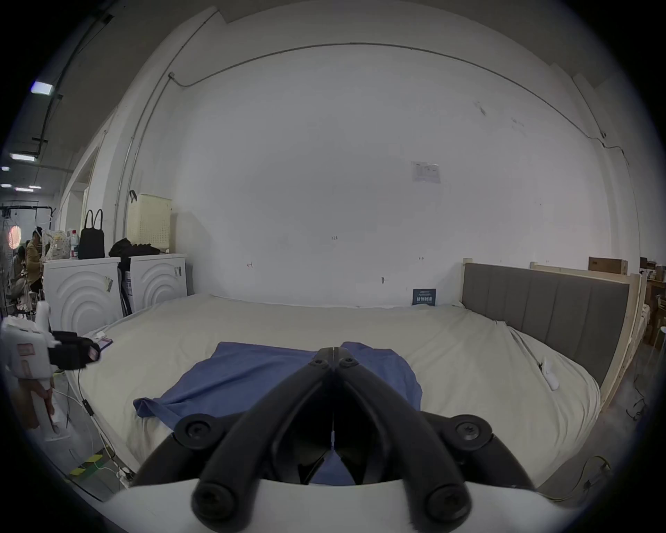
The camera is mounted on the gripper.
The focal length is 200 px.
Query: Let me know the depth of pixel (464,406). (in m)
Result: 0.331 m.
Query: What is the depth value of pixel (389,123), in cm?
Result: 122.5 cm.
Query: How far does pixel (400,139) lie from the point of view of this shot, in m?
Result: 1.228 m.
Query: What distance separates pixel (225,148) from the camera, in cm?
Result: 140.6 cm.
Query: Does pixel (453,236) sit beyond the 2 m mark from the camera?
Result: No.
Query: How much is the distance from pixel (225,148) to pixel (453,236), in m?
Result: 2.046 m.
